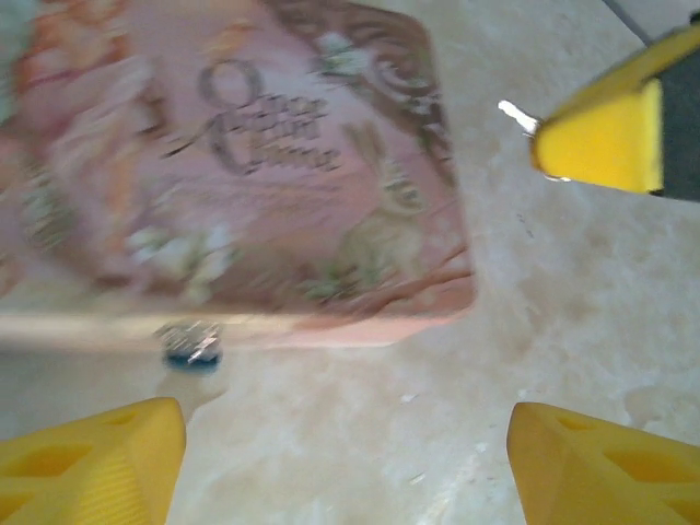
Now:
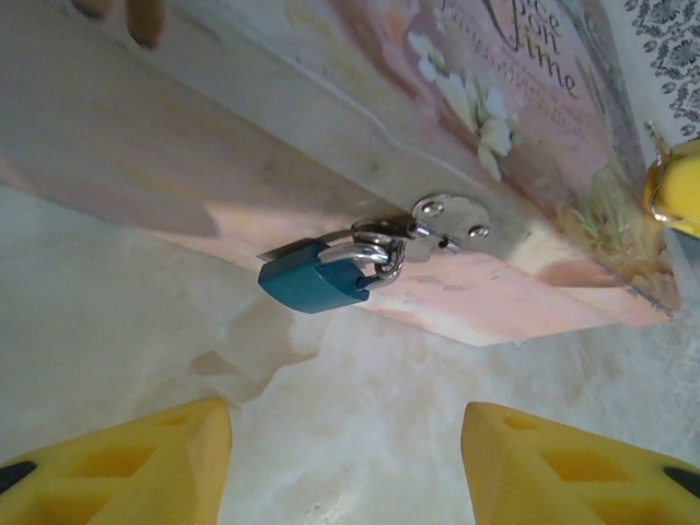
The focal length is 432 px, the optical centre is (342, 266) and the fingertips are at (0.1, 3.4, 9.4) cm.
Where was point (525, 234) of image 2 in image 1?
[239, 325]
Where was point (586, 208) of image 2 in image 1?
[323, 271]
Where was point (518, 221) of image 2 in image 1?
[224, 323]
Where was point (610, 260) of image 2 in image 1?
[350, 304]
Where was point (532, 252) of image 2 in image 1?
[264, 327]
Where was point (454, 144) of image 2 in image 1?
[156, 301]
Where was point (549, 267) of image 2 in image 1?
[295, 326]
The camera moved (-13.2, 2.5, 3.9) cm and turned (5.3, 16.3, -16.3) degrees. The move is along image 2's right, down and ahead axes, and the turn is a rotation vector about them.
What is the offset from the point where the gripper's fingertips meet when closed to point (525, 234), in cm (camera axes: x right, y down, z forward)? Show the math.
In image 1: (239, 325)
Lens distortion: small
Corrected for the turn = (239, 325) rotated by (-5.3, -16.3, 16.3) degrees = (73, 321)
Disparity in x = 73 - 525 = -452 px
Pixels from centre = 73 - 342 = -269 px
Depth = (focal length · move right - pixels from centre · move ahead) / disparity = (432 · (-13.2) - (-269) · 3.9) / (-452) = (-5702.4 - (-1049.1)) / (-452) = -4653.3 / (-452) = 10.3 cm
Right of the camera = (x - centre x) · depth / focal length = (525 - 342) · 10.3 / 432 = 4.4 cm
Down from the camera = (y - centre y) · depth / focal length = (234 - 266) · 10.3 / 432 = -0.8 cm
Offset = (right, down, depth) - fingertips = (4.4, -0.8, 10.3) - (0.1, 3.4, 9.4) = (4.3, -4.2, 0.9) cm
Between the fingers? no
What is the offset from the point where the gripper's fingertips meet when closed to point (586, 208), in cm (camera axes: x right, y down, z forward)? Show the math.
In image 1: (323, 271)
Lens distortion: small
Corrected for the turn = (323, 271) rotated by (-5.3, -16.3, 16.3) degrees = (189, 288)
Disparity in x = 189 - 586 = -397 px
Pixels from centre = 189 - 342 = -153 px
Depth = (focal length · move right - pixels from centre · move ahead) / disparity = (432 · (-13.2) - (-153) · 3.9) / (-397) = (-5702.4 - (-596.7)) / (-397) = -5105.7 / (-397) = 12.9 cm
Right of the camera = (x - centre x) · depth / focal length = (586 - 342) · 12.9 / 432 = 7.3 cm
Down from the camera = (y - centre y) · depth / focal length = (208 - 266) · 12.9 / 432 = -1.7 cm
Offset = (right, down, depth) - fingertips = (7.3, -1.7, 12.9) - (0.1, 3.4, 9.4) = (7.2, -5.1, 3.5) cm
Between the fingers? no
